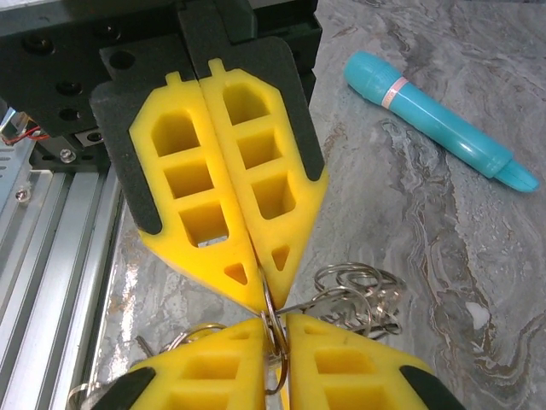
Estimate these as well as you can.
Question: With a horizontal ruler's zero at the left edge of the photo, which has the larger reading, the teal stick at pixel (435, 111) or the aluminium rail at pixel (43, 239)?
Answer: The teal stick.

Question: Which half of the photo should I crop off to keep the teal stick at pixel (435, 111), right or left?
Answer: Left.

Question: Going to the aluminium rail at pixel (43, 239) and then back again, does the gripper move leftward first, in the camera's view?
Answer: Yes.

